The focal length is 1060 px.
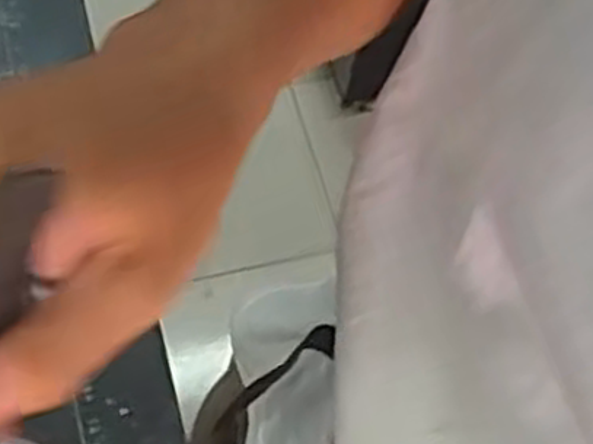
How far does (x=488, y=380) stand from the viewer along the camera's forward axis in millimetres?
370

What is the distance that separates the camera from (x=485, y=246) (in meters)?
0.361

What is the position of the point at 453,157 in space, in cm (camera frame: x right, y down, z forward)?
(5.2, -2.1, 38.8)

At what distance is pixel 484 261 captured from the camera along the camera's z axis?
36.5 centimetres

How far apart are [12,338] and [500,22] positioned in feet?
0.623

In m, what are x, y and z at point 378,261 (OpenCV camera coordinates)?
(0.029, 0.015, 0.411)

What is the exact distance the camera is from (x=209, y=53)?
304mm

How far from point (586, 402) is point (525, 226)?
54mm

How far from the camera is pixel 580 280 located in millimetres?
304

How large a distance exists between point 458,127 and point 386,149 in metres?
0.043

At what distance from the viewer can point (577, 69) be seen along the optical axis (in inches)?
12.10

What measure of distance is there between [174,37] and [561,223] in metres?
0.119

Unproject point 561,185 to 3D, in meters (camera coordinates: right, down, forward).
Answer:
(0.070, -0.009, 0.311)

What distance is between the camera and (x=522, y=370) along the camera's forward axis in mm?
361

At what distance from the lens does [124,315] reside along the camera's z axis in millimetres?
259

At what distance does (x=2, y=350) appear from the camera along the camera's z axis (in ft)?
0.802

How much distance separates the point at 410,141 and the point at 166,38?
0.431 ft
